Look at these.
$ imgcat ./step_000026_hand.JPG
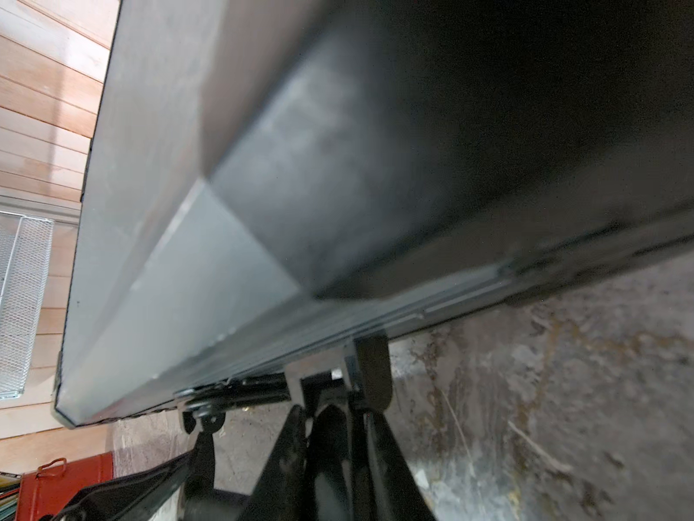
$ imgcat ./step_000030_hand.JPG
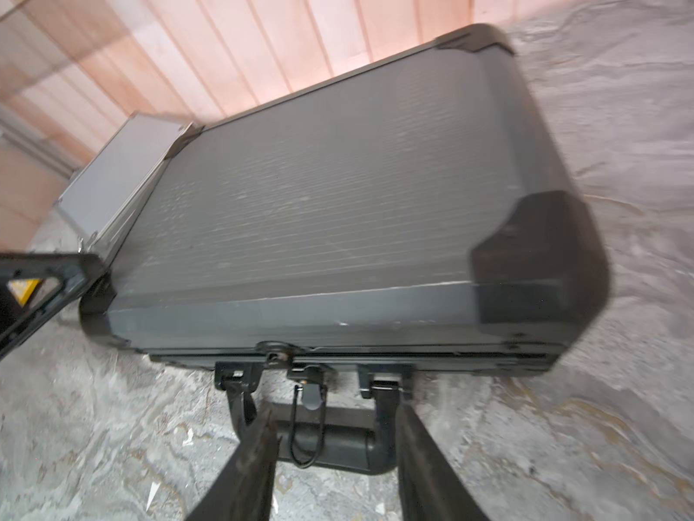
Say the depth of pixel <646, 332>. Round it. Depth: 19 cm.
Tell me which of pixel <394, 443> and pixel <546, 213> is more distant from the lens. I'd go with pixel <394, 443>.
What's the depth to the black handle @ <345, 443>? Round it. Its depth is about 20 cm.
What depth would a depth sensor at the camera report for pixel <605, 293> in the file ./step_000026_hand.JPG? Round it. Estimated at 8 cm.
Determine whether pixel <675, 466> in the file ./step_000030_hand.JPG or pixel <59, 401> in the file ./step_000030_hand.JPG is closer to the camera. Closer: pixel <675, 466> in the file ./step_000030_hand.JPG
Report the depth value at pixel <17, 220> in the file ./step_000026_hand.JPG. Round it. Roughly 58 cm from the viewpoint.
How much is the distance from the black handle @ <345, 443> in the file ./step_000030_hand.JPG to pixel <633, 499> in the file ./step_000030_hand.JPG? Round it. ~16 cm
